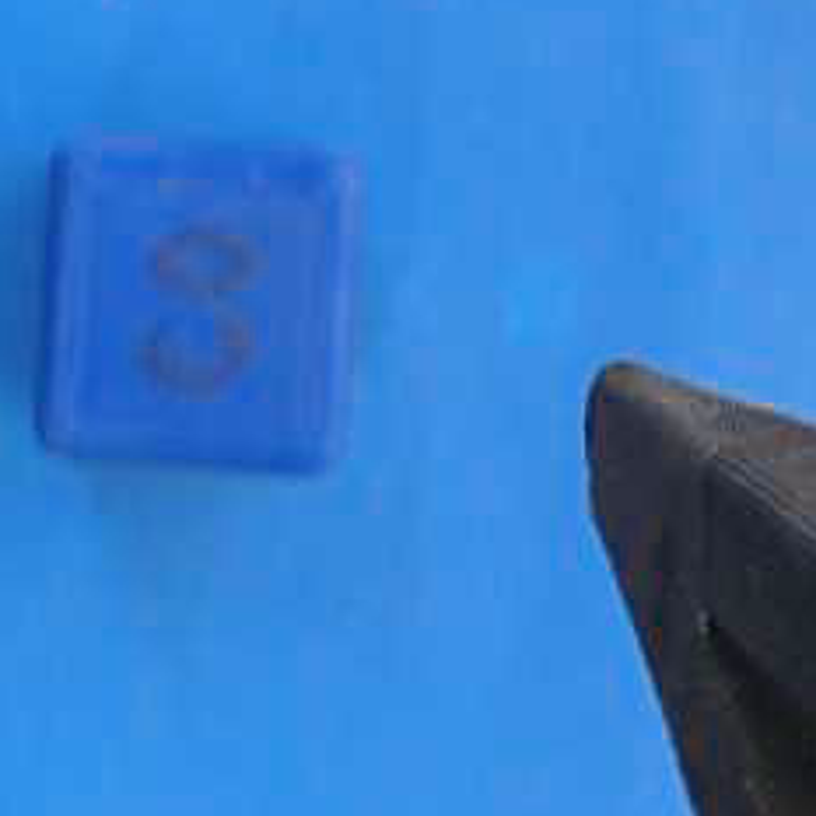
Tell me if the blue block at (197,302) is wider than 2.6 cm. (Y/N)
Y
